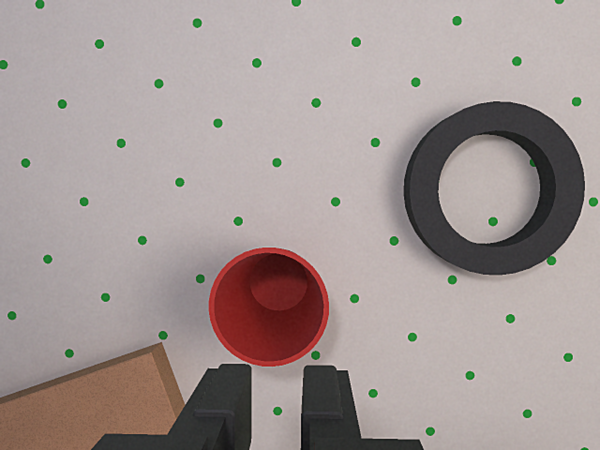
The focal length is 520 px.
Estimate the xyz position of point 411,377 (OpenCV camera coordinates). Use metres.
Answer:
(0.080, 0.109, 0.375)

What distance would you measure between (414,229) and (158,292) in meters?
0.187

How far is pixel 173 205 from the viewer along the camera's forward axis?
0.371 m

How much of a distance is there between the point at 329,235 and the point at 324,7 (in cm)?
15.8

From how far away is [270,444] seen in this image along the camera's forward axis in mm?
381

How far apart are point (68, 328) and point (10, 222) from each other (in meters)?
0.087

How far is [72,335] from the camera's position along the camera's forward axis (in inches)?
14.93

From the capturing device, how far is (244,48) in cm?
36.3

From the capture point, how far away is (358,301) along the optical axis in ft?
1.221

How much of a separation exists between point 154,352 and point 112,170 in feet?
0.431

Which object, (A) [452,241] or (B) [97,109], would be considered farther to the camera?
(B) [97,109]

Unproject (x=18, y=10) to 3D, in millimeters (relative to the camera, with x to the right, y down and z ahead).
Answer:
(-197, -150, 366)

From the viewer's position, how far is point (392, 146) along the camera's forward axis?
365 millimetres

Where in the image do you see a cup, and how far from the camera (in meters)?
(268, 307), 0.370 meters

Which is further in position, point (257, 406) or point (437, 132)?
point (257, 406)

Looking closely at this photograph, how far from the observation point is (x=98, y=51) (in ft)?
1.200

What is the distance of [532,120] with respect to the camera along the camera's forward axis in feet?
1.108
